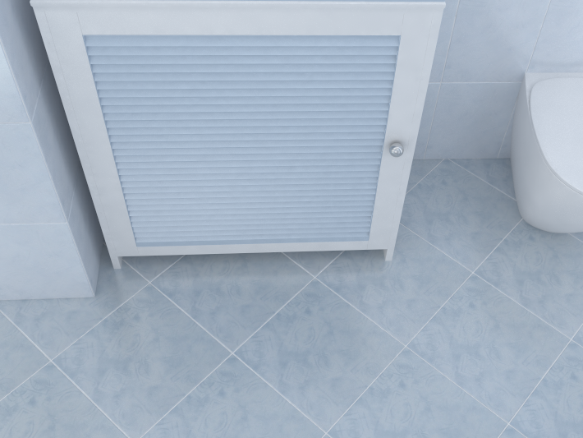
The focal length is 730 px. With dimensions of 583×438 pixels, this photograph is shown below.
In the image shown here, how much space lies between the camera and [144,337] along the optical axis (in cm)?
199

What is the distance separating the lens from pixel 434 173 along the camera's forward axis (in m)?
2.38

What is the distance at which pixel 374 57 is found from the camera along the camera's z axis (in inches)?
61.8

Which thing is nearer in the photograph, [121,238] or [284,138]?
[284,138]

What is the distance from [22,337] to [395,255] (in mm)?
1063

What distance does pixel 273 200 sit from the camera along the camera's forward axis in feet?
6.31

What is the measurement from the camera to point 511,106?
2244mm

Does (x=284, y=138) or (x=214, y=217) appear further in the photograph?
(x=214, y=217)

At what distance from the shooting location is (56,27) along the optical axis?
4.85ft

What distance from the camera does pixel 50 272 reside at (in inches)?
77.4

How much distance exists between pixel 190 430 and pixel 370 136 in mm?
852

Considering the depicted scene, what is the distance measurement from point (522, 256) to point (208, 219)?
949 mm

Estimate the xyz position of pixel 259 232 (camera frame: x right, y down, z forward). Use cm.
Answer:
(-9, 4, 203)

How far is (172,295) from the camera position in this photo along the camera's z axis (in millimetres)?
2075

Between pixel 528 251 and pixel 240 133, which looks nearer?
pixel 240 133

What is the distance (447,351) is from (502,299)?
0.25m

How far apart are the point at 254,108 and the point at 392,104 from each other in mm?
315

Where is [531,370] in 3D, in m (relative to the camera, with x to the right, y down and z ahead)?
(0.65, 0.41, 1.93)

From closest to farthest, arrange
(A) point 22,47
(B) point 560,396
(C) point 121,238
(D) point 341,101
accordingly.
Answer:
(A) point 22,47 → (D) point 341,101 → (B) point 560,396 → (C) point 121,238

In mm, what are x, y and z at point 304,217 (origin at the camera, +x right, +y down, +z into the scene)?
(35, -4, 1980)

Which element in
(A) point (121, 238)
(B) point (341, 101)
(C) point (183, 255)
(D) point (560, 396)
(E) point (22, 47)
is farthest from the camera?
(C) point (183, 255)

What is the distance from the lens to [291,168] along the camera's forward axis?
1.83 metres

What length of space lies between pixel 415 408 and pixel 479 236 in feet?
2.03
